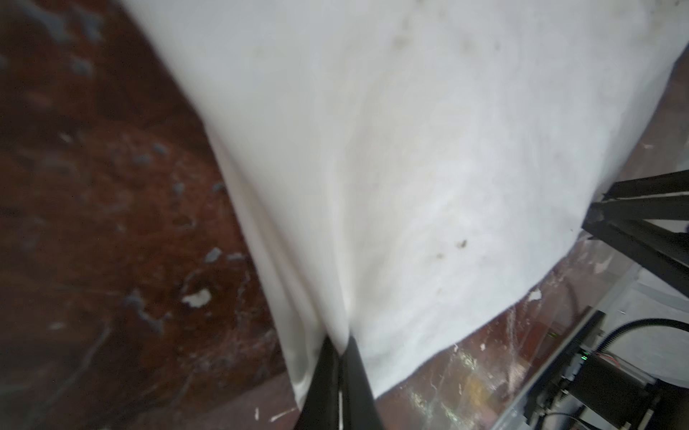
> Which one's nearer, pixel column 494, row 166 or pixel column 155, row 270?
pixel column 155, row 270
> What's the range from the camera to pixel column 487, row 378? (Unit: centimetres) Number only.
21.2
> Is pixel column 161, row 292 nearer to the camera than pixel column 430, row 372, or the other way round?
pixel column 161, row 292
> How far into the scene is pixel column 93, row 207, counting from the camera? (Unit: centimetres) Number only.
5.2
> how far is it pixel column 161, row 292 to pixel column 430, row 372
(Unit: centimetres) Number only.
15.5
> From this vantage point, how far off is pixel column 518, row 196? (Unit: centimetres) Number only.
9.9
